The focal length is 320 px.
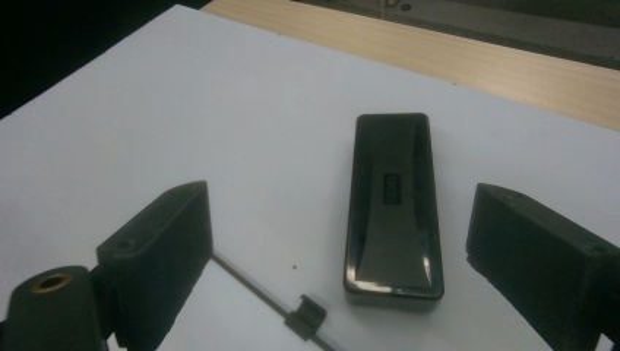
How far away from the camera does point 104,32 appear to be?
43.6 cm

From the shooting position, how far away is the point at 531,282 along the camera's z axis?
0.075 m

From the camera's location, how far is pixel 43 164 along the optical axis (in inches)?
11.72

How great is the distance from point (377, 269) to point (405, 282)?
0.59 inches

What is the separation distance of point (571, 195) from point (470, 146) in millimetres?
68

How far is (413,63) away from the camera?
321 millimetres

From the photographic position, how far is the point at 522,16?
46.37 inches

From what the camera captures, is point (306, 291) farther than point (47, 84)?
No

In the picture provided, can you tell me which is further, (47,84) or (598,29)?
(598,29)

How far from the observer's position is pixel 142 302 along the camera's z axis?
0.192 feet

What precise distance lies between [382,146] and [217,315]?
0.147m

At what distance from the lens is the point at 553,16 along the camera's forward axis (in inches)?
45.33

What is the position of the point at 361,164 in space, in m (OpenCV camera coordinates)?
(0.034, -0.007, 0.206)

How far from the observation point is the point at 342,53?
328 millimetres

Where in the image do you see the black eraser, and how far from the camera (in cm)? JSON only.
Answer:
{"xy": [394, 201], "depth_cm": 18.7}

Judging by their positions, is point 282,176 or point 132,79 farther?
point 132,79

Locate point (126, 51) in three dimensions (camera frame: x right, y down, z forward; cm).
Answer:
(-23.0, -15.5, 39.6)

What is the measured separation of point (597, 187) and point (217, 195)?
26.1 cm
